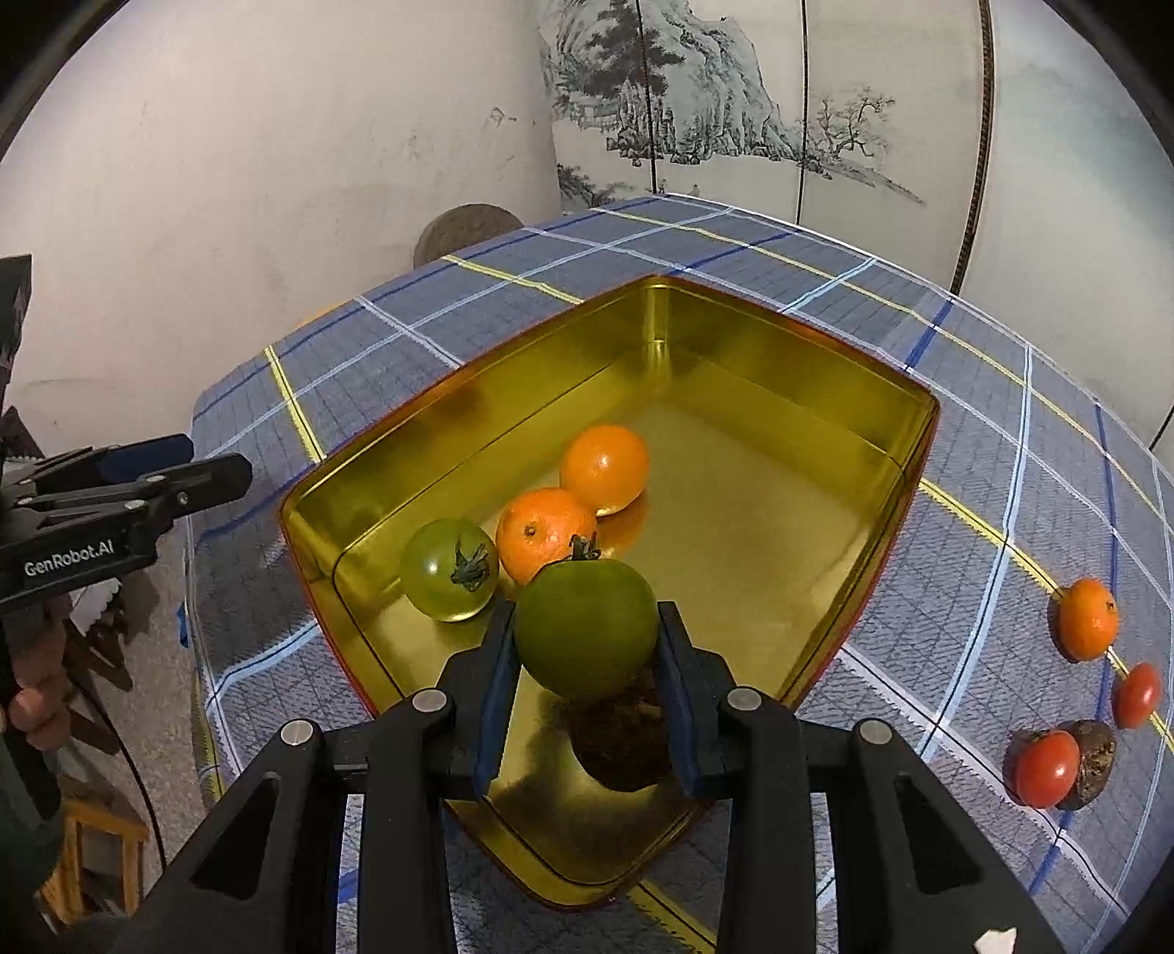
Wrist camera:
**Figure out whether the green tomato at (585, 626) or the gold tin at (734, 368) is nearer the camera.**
The green tomato.

